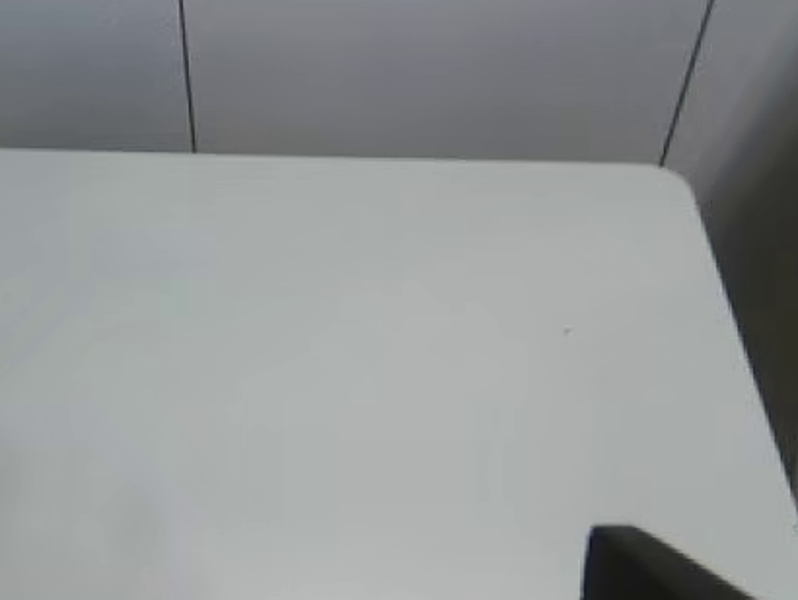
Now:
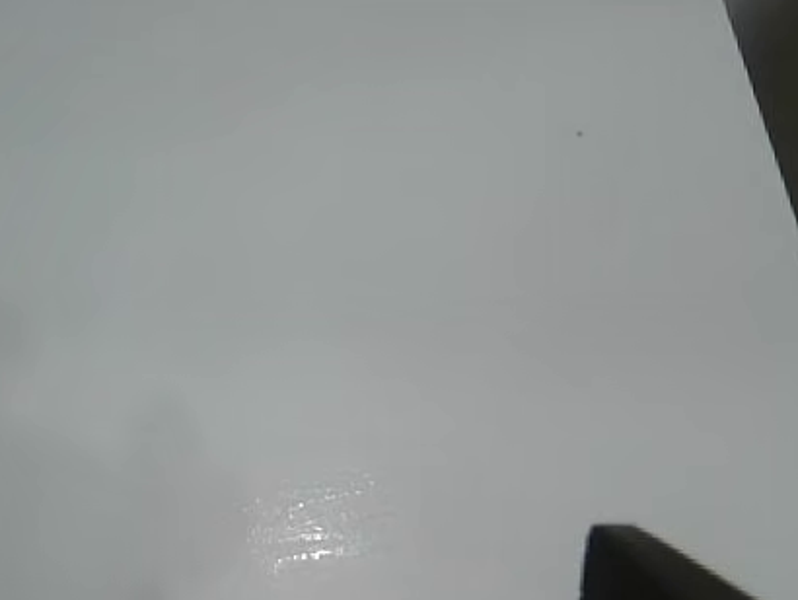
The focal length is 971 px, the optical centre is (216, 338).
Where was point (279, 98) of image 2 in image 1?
[296, 297]
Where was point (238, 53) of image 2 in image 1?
[259, 256]
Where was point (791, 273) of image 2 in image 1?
[765, 468]
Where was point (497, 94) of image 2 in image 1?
[492, 295]
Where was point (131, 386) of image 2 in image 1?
[162, 570]
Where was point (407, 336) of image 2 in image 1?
[414, 523]
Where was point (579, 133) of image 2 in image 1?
[567, 332]
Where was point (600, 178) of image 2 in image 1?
[587, 375]
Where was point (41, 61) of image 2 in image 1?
[85, 263]
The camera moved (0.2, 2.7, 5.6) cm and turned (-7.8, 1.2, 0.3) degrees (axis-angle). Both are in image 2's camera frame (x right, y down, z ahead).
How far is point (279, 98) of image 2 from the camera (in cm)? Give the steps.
Match in image 1: (296, 297)
Lens distortion: small
With the camera's turn undone = (296, 297) rotated by (7.8, -1.2, -0.3) degrees = (276, 163)
Disparity in y = 163 - 98 = 65 px
Pixels from centre = 163 - 338 = -175 px
Depth = (focal length · move down - pixels from centre · move ahead) / disparity = (971 · 2.7 - (-175) · 5.6) / 65 = (2621.7 - (-980)) / 65 = 3601.7 / 65 = 55.4 cm
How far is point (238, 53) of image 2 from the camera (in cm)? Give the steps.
Match in image 1: (259, 256)
Lens distortion: small
With the camera's turn undone = (259, 256) rotated by (7.8, -1.2, -0.3) degrees = (239, 120)
Disparity in y = 120 - 53 = 67 px
Pixels from centre = 120 - 338 = -218 px
Depth = (focal length · move down - pixels from centre · move ahead) / disparity = (971 · 2.7 - (-218) · 5.6) / 67 = (2621.7 - (-1220.8)) / 67 = 3842.5 / 67 = 57.4 cm
